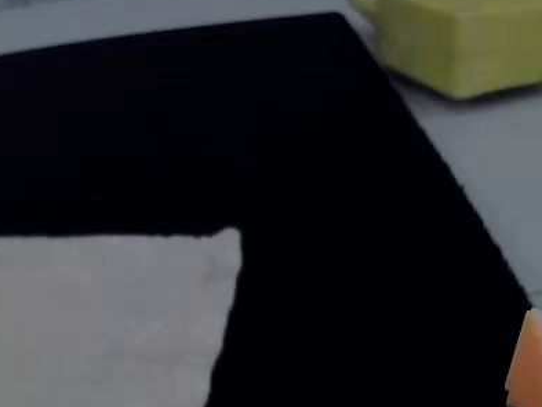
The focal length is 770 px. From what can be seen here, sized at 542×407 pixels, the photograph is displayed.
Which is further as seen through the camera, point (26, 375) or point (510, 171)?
point (510, 171)

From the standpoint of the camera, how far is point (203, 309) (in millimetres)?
416

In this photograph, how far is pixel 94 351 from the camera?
1.280 feet

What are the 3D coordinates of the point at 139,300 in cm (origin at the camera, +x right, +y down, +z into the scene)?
(-7.4, 5.5, 42.6)

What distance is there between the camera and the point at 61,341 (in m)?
0.398

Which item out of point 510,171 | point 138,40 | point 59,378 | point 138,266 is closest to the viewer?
point 59,378

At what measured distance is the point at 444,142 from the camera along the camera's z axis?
60.5 cm

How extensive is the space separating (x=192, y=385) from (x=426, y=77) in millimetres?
398

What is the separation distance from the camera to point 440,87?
649 mm

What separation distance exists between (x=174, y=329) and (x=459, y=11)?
370 mm

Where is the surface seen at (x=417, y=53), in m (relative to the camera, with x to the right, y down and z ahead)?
(0.132, -0.134, 0.660)

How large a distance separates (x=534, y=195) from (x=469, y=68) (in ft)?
0.486

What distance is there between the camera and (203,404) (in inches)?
13.97

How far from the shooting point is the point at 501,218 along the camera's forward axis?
506 mm

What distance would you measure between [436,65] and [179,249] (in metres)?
0.304

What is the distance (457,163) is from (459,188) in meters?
0.063

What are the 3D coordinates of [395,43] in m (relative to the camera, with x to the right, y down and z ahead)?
(0.116, -0.148, 0.687)

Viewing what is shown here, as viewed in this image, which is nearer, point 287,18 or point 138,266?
point 138,266

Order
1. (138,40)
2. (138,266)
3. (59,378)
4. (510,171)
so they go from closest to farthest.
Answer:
(59,378) → (138,266) → (510,171) → (138,40)

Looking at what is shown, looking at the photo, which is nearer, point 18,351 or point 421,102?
point 18,351

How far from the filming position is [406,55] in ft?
2.222

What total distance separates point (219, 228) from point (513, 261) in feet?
0.627

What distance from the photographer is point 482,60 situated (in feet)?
2.056
